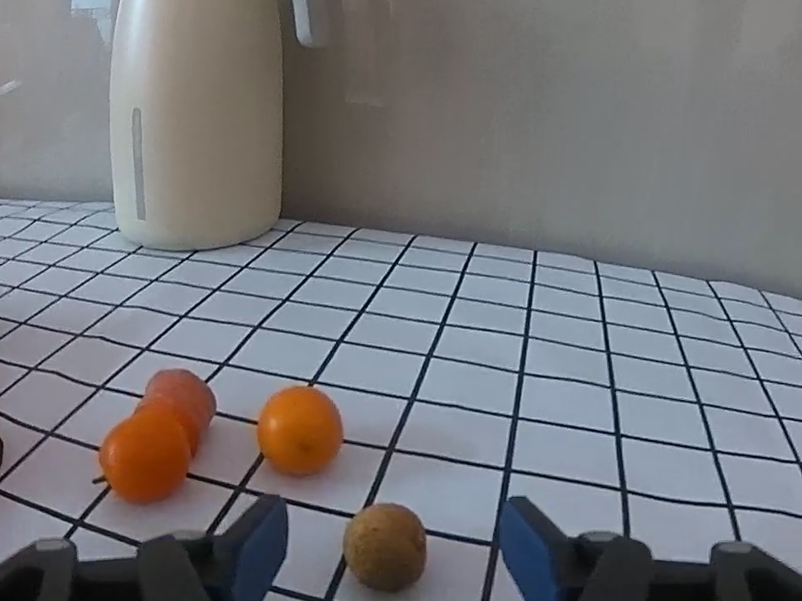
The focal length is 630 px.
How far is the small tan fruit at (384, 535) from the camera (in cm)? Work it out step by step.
Actual size: about 2.7 cm
Edge pixels: (384, 503), (384, 592)
Size in the image = 592 - 503 = 89 px
Distance from the camera = focal length * actual size / size in the image = 630 * 2.7 / 89 = 19.1 cm
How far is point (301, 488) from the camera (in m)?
0.23
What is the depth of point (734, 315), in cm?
40.1
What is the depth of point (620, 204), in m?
0.46
